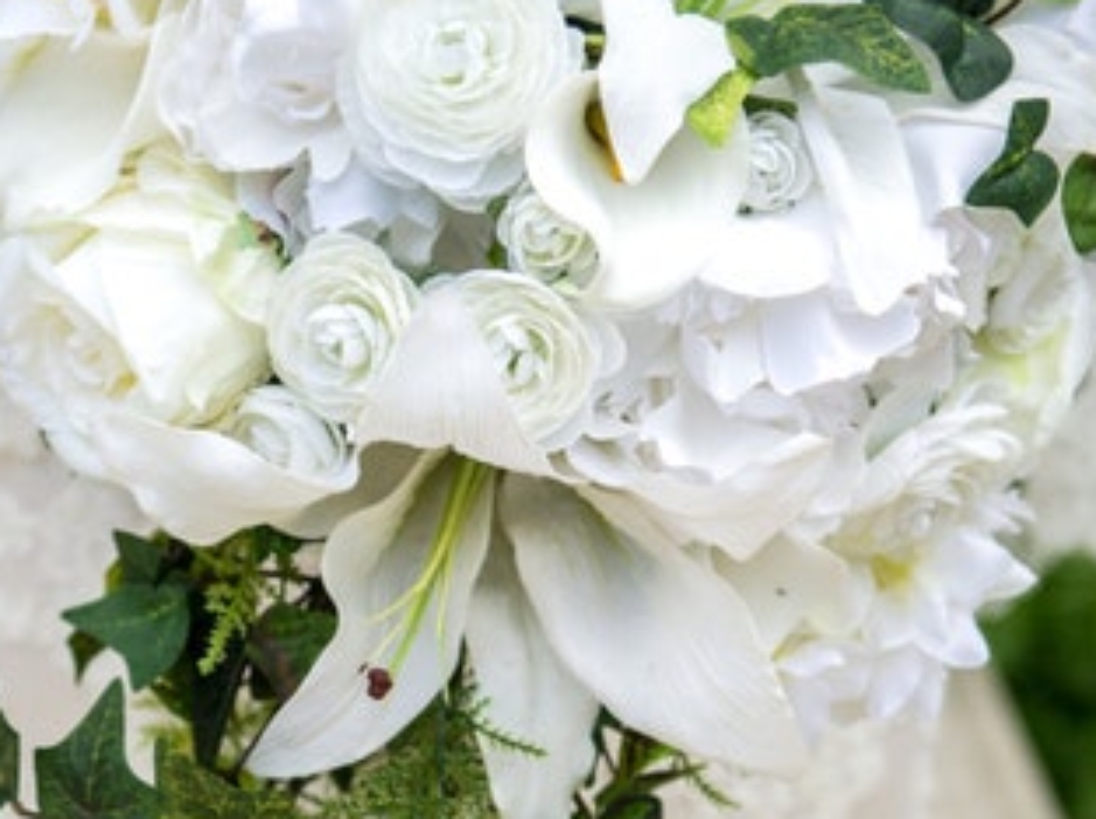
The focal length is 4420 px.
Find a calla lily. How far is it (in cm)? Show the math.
Position in the image: (632, 208)
Edge pixels: (533, 117), (698, 253)
Span in the image = sqrt((698 - 533)**2 + (253 - 117)**2) = 214 px
Actual span ~ 5.2 cm
Depth = focal length * actual span / span in the image = 4420 * 5.2 / 214 = 107.4 cm
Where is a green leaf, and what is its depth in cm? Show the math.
Position in the image: (828, 43)
Edge pixels: (726, 29), (926, 68)
Span in the image = sqrt((926 - 726)**2 + (68 - 29)**2) = 204 px
Actual span ~ 4.9 cm
Depth = focal length * actual span / span in the image = 4420 * 4.9 / 204 = 106.2 cm
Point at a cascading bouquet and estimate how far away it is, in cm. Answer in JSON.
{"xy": [484, 362], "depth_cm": 105.3}
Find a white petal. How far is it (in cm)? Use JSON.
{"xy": [526, 715], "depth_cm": 112.9}
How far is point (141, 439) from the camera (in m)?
1.08
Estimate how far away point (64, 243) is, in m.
1.11
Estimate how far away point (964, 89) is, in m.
1.09
